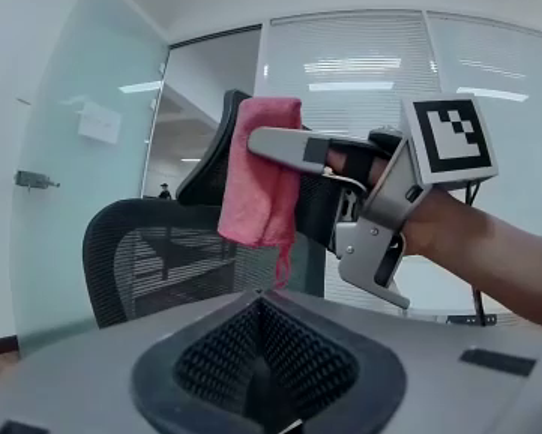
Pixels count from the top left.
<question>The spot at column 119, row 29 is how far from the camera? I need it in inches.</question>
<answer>Roughly 41.0 in</answer>
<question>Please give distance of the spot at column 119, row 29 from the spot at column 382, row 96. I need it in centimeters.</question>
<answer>Roughly 181.1 cm</answer>
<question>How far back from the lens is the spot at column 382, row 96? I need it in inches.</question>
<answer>Roughly 43.6 in</answer>
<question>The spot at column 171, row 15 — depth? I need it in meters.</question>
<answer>Roughly 1.481 m</answer>
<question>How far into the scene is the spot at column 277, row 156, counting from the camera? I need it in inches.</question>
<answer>Roughly 6.8 in</answer>
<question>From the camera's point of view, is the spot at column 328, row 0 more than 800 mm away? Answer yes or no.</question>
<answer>Yes</answer>
